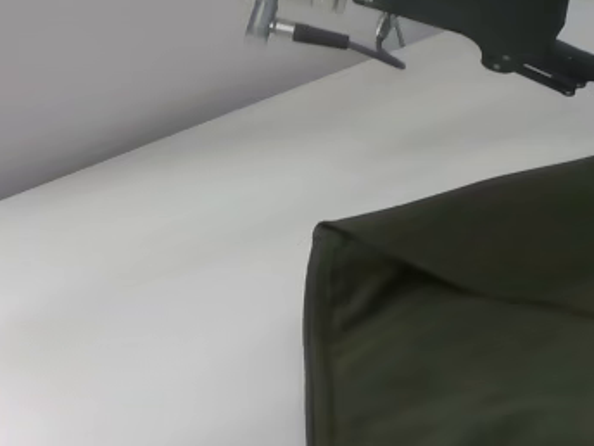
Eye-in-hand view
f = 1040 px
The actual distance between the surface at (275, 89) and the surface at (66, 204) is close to 20.6 centimetres.
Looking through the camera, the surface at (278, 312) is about 53.6 centimetres away.
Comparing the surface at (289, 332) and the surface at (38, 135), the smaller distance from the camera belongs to the surface at (289, 332).
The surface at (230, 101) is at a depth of 86.2 centimetres.
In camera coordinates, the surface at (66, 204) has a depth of 76.3 centimetres.
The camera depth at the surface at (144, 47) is 82.6 centimetres.
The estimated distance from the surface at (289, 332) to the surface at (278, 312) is 2.3 centimetres.
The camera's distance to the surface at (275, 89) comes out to 86.9 centimetres.
